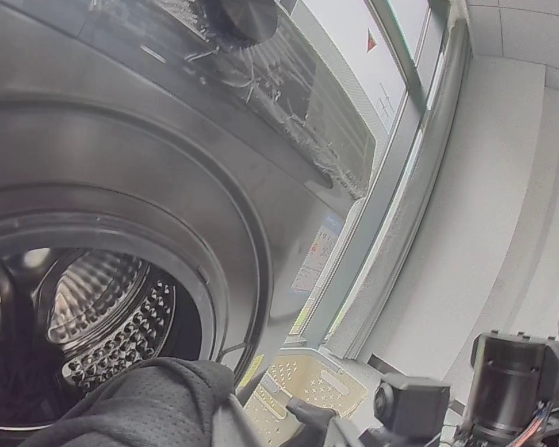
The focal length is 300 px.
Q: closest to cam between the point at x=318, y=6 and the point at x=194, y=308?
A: point at x=194, y=308
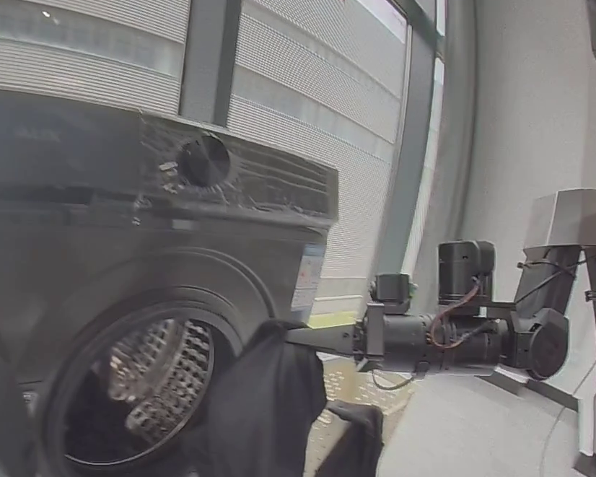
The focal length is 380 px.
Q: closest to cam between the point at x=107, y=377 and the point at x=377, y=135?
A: point at x=107, y=377
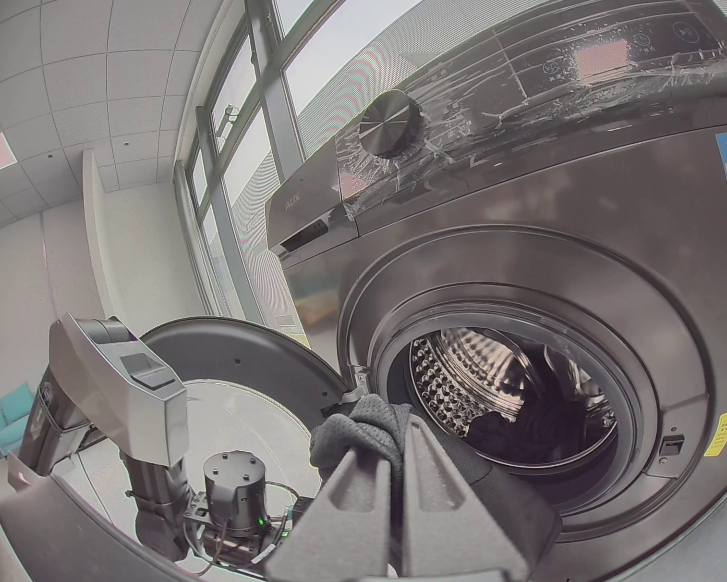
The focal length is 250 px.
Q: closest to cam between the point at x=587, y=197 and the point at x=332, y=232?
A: point at x=587, y=197
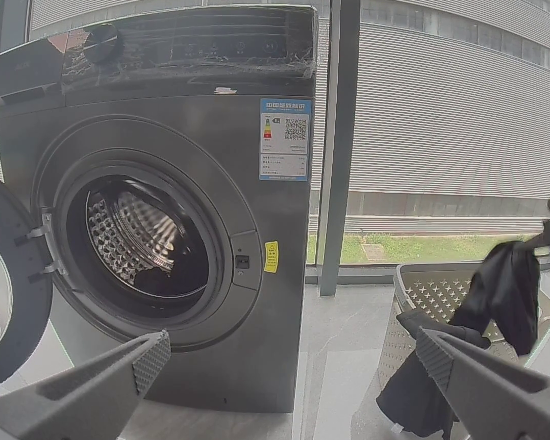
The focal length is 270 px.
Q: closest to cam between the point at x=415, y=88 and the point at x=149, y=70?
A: point at x=149, y=70
